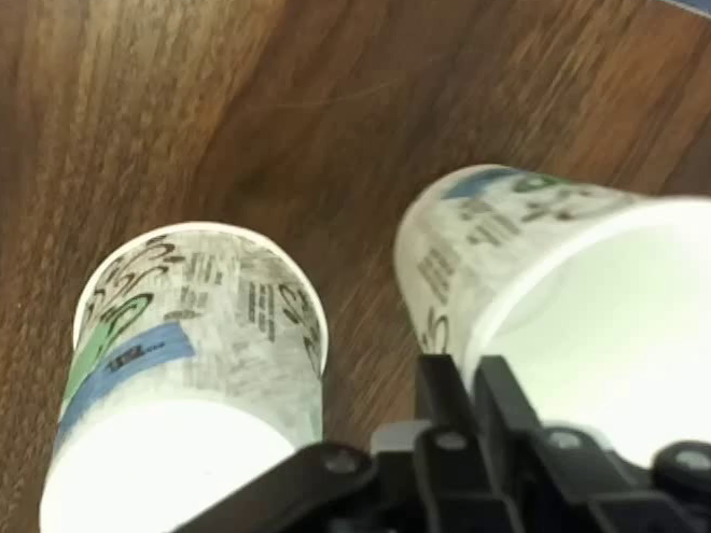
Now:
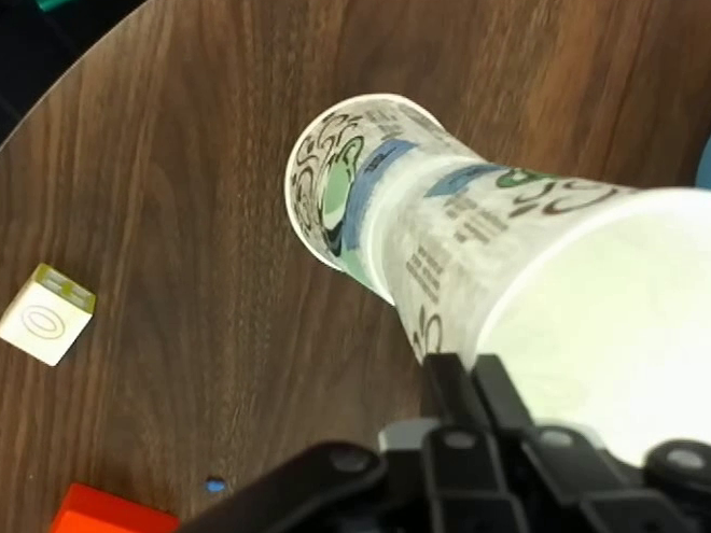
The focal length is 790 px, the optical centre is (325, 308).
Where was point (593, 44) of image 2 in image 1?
hidden
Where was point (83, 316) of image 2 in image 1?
out of view
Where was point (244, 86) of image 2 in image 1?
[59, 165]
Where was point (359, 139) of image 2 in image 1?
[156, 301]
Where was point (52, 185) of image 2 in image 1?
out of view
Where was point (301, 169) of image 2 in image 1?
[99, 301]
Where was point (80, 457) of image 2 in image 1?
out of view
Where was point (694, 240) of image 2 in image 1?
moved
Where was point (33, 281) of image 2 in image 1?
out of view
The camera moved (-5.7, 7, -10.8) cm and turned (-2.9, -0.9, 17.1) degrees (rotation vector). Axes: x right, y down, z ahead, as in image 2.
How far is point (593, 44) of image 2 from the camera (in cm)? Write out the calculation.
Same point in image 1: hidden, so can't triangulate
Depth by eye ≈ 39.2 cm
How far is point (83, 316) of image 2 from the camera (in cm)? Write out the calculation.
Same point in image 1: out of view, so can't triangulate
Depth by eye ≈ 35.5 cm
